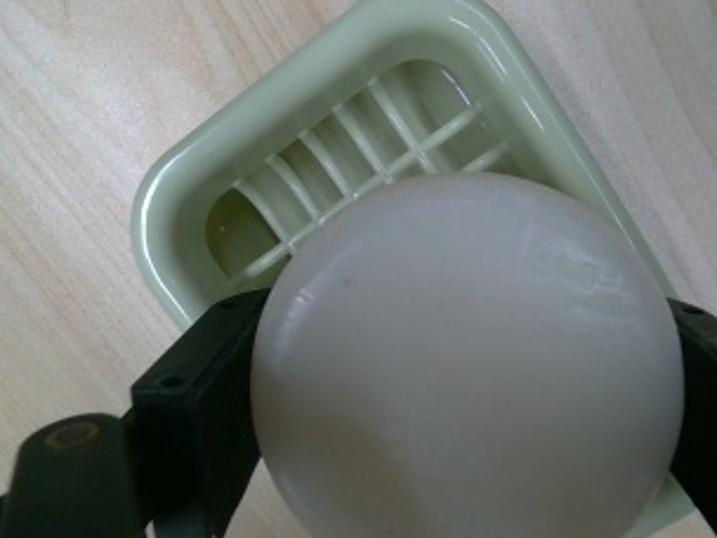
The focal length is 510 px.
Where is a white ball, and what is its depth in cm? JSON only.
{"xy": [468, 362], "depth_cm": 7.2}
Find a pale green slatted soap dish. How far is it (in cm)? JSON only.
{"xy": [409, 97], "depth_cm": 10.7}
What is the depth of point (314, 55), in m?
0.09
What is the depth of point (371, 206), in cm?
7.3
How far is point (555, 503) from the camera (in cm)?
7.5
